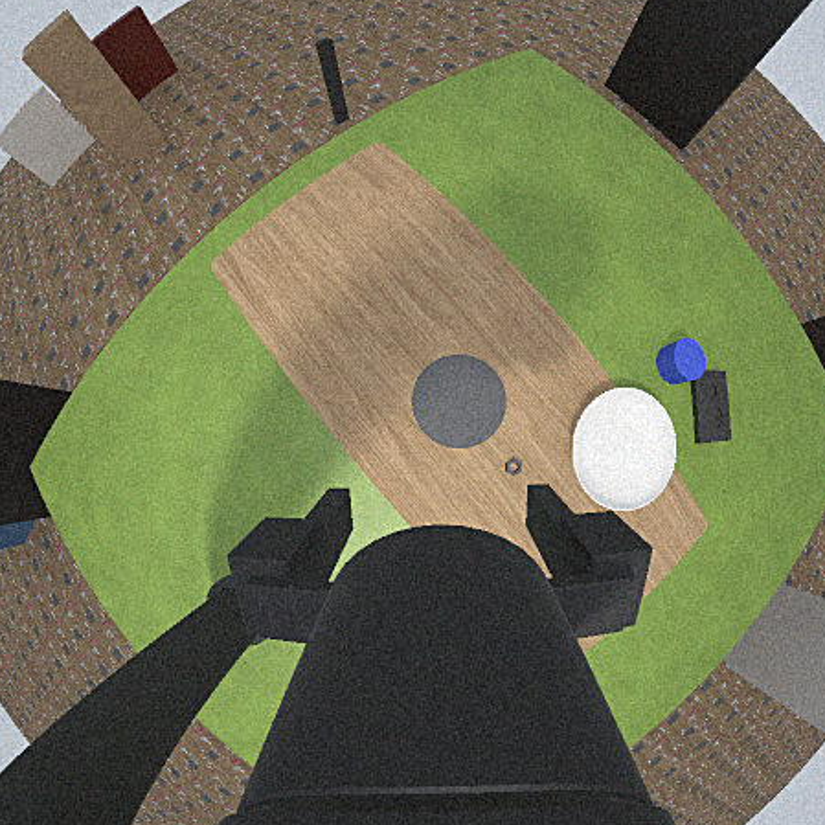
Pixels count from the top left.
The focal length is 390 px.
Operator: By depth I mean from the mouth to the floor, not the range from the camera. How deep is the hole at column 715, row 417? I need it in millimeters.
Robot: 3
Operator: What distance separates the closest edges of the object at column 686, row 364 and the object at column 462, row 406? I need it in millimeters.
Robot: 203
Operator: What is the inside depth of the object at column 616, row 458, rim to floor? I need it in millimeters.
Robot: 30
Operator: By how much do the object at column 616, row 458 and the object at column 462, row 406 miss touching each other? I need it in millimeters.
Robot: 77
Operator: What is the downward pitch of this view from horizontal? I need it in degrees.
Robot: 85
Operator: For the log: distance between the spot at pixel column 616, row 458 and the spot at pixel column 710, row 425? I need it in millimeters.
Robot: 149
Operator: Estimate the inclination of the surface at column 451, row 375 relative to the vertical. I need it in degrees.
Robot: 90
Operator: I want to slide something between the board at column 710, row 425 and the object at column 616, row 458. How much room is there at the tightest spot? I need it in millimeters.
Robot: 62
